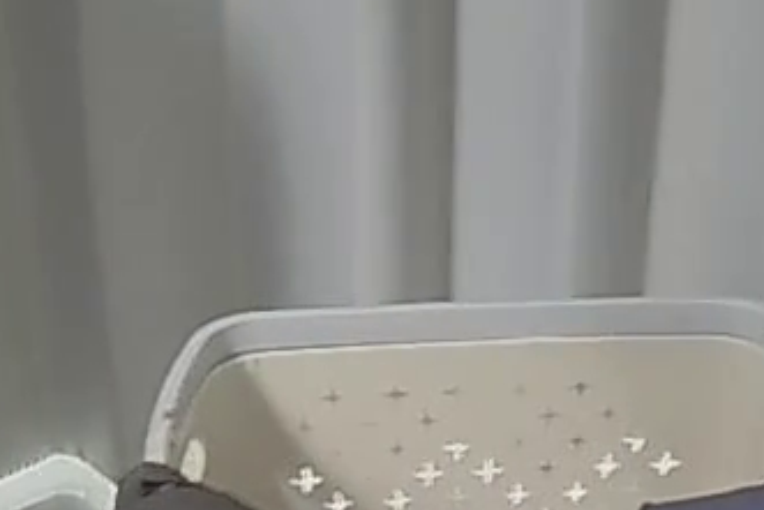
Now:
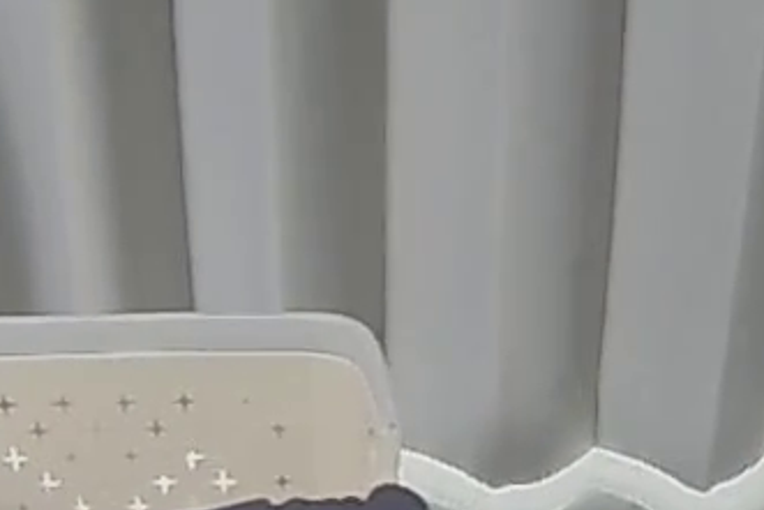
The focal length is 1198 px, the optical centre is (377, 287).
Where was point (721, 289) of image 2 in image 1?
out of view
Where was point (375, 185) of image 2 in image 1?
[643, 178]
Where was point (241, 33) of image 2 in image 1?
[538, 26]
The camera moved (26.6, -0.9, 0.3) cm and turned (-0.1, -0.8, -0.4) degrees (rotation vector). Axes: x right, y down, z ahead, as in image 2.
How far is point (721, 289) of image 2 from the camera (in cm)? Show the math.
In image 1: out of view, so can't triangulate
Estimated depth ≈ 106.5 cm
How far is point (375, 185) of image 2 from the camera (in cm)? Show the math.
In image 1: (643, 178)
Lens distortion: small
Without the rotation = (643, 178) rotated by (0.1, 0.8, 0.4) degrees = (661, 177)
Disparity in x = 661 − 375 = 286 px
Pixels from centre = 661 − 377 = 284 px
Depth = (focal length × move right − pixels from centre × move ahead) / disparity = (1198 × 26.6 − 284 × 0.3) / 286 = (31866.8 − 85.2) / 286 = 31781.6 / 286 = 111.1 cm
